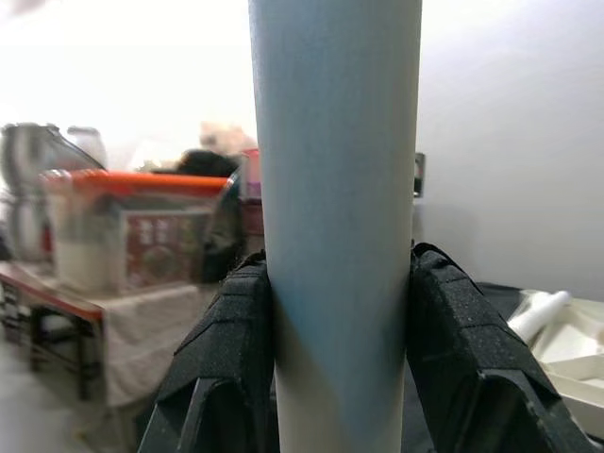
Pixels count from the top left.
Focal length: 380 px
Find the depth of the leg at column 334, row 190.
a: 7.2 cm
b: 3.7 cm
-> a
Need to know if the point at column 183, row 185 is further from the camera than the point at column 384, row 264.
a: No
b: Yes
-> b
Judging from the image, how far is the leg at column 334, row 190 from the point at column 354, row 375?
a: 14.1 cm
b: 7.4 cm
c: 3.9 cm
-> c
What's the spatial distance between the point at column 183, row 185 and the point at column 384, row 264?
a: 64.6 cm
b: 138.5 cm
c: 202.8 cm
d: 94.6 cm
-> d
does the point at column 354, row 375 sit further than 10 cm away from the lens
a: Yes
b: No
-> b
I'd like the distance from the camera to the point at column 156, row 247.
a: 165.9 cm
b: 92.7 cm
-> b
